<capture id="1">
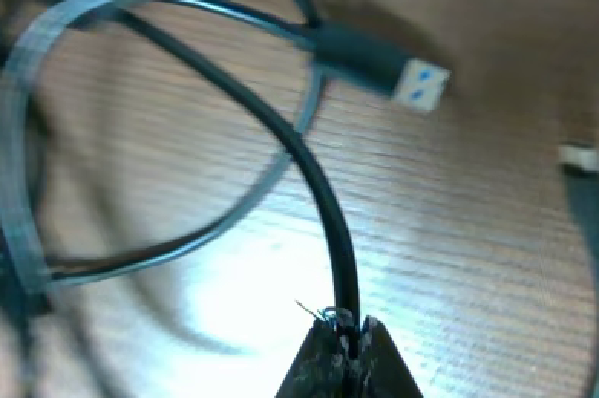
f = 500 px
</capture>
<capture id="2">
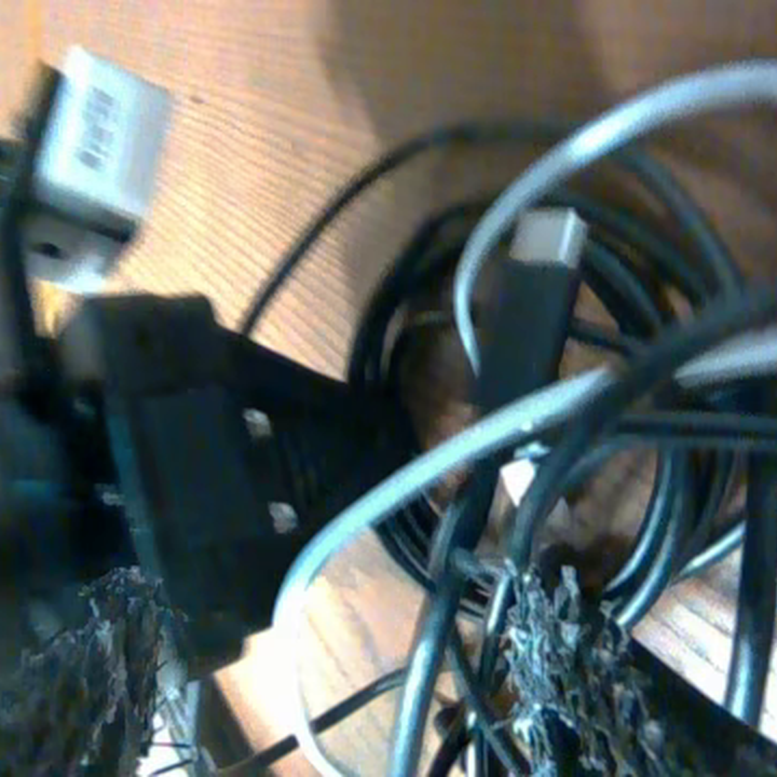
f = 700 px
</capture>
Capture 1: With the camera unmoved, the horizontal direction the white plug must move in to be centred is left.
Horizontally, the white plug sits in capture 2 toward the left.
